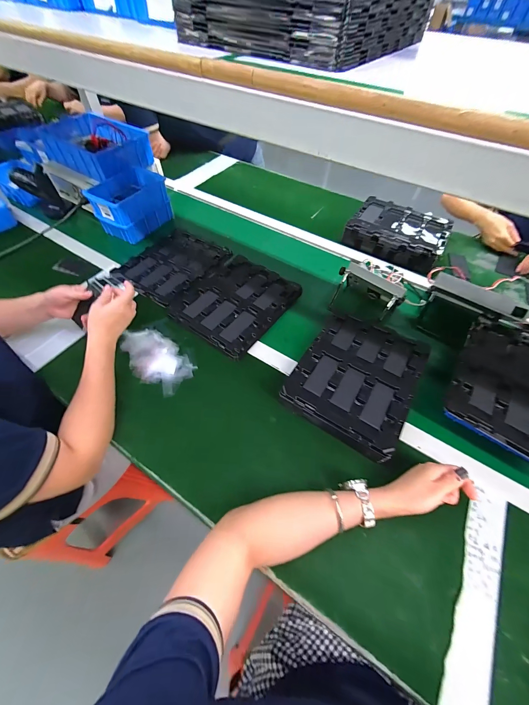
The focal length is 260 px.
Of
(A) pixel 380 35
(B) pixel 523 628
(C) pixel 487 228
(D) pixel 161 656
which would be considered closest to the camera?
(D) pixel 161 656

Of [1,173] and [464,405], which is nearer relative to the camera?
[464,405]

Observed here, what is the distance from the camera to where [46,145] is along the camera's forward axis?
32.42 inches

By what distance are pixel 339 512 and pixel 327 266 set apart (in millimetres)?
614

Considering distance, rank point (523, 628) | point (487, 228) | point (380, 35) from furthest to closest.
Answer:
point (487, 228), point (523, 628), point (380, 35)

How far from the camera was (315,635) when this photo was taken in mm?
445

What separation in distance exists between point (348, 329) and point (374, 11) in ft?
1.456

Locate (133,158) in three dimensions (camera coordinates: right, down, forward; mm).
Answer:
(-390, -580, 784)

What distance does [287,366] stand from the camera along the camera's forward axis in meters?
0.559

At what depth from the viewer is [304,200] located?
964 millimetres

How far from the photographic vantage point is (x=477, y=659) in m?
0.335

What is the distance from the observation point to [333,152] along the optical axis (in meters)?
0.264

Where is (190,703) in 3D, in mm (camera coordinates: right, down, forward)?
(-59, 277, 207)

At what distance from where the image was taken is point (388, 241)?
29.82 inches

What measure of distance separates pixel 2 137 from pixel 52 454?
152.2 cm

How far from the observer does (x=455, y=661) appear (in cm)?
33.5

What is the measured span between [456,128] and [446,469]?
16.52 inches

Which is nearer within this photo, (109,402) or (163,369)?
(109,402)

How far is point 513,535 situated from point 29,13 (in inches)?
46.90

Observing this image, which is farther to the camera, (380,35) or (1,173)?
(1,173)

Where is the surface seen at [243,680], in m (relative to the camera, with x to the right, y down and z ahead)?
(-0.037, 0.568, 0.455)

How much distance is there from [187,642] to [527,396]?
2.004 ft

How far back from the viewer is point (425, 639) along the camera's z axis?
350 mm
